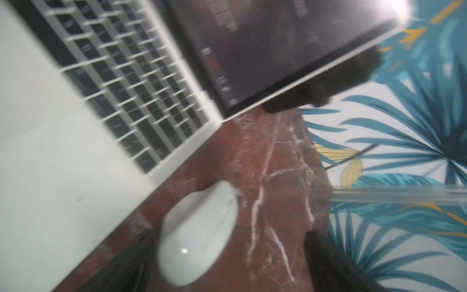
Input: Robot, how far are your fingertips from the laptop near [125, 78] (cm)?
Output: roughly 16.2 cm
Input: Can you confirm the jaws are lined up with the mouse near [198, 224] to within 4 cm? Write 1 for yes and 0 for no.
Output: 0
Input: Give the along-axis distance from the fingertip plane to the mouse near [198, 224]. Use cm.
Output: roughly 5.2 cm
